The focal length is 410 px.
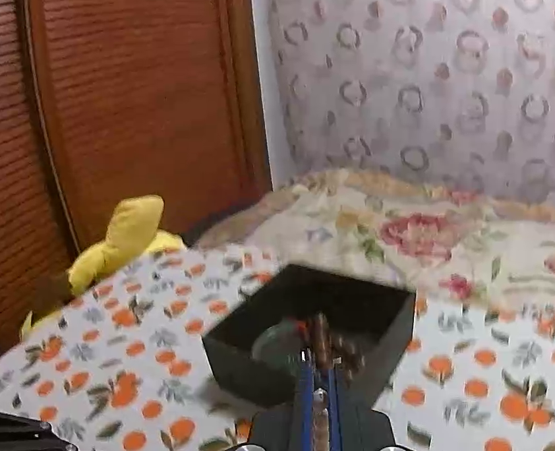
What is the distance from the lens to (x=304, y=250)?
1.102 metres

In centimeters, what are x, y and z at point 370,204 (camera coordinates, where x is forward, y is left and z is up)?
(135.8, -31.5, 7.6)

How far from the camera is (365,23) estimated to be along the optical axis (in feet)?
6.368

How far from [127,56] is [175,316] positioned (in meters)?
0.846

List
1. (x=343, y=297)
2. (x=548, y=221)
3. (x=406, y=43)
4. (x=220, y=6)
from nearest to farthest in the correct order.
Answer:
(x=343, y=297)
(x=548, y=221)
(x=220, y=6)
(x=406, y=43)

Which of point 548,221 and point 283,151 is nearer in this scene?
point 548,221

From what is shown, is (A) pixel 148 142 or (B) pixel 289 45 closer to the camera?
(A) pixel 148 142

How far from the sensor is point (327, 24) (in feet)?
6.706

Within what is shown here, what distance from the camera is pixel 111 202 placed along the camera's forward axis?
1014mm

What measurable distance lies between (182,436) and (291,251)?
32.21 inches

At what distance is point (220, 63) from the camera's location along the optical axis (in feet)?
4.317

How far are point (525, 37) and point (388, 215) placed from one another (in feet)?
4.055

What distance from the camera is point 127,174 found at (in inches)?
41.51

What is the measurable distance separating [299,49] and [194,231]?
1.444 metres

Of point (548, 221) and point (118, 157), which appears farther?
point (548, 221)

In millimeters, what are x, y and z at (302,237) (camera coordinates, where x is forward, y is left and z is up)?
(1154, -72, -33)

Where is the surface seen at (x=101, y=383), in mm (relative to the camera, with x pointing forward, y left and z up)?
(344, 173, -145)

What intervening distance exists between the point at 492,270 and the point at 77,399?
3.101 ft

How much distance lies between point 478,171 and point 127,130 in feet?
5.588

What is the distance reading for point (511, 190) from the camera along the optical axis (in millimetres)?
1871

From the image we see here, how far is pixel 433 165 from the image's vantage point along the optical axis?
6.747ft

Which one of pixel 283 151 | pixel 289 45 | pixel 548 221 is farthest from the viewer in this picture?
pixel 283 151

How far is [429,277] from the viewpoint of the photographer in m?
0.921
